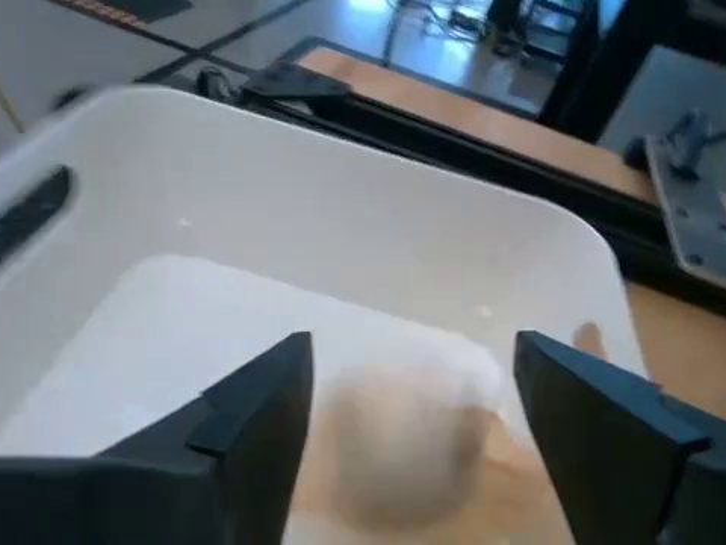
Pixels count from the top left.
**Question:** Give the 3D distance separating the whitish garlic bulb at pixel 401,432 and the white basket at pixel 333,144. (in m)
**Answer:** Somewhere around 0.115 meters.

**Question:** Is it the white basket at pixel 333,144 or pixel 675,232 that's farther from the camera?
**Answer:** Pixel 675,232, by depth.

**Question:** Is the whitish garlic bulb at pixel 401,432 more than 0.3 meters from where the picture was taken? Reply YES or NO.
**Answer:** NO

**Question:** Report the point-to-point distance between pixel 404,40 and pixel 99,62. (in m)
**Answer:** Roughly 1.620 meters.

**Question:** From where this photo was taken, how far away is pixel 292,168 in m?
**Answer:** It's roughly 0.206 meters from the lens.

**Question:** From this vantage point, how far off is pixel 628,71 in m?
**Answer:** Approximately 0.794 meters.

